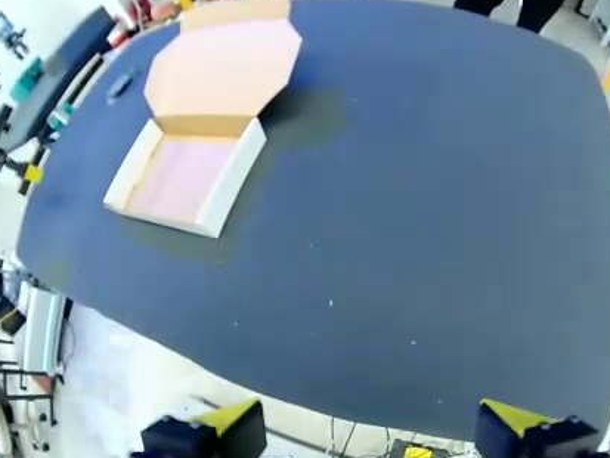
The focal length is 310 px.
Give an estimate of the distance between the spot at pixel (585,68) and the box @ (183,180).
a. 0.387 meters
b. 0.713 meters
b
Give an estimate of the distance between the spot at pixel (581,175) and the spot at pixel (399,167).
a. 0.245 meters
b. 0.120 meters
a
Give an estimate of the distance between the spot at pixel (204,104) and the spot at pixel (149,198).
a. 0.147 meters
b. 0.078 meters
a
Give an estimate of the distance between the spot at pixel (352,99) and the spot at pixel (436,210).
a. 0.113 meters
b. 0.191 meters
b
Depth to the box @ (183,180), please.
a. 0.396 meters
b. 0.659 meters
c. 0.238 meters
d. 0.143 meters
a
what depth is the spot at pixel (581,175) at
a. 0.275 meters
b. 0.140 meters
a
